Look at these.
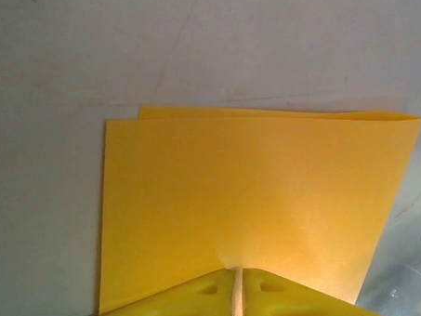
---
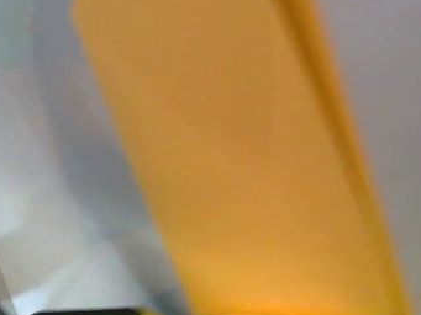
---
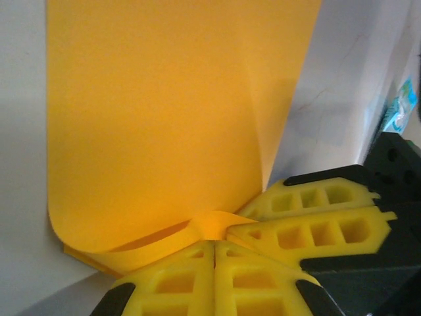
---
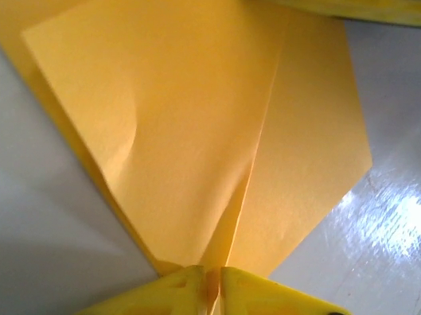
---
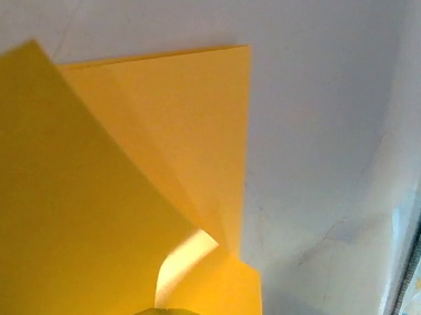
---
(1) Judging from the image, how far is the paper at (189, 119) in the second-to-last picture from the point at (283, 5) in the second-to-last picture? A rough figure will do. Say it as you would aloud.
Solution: four centimetres
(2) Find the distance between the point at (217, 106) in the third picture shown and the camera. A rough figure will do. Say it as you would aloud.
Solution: nine centimetres
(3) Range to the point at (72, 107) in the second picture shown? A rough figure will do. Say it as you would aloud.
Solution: twenty-two centimetres
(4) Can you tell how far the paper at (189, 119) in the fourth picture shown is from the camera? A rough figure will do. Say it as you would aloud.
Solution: eight centimetres
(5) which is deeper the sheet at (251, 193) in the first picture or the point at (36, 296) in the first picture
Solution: the sheet at (251, 193) in the first picture
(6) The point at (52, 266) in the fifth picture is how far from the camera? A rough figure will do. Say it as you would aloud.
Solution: six centimetres
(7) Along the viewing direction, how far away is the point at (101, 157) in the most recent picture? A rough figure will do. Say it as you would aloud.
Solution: seven centimetres
